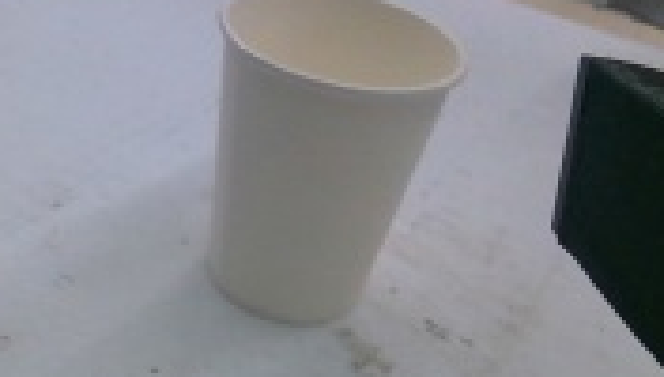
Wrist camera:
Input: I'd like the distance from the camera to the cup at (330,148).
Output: 22.7cm
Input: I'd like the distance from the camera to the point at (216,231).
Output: 27.0cm
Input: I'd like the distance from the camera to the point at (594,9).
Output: 64.0cm
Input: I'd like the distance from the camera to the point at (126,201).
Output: 30.2cm
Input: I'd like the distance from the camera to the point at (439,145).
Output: 39.7cm
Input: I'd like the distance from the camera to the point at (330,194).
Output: 23.7cm
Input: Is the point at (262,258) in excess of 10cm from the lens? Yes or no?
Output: yes
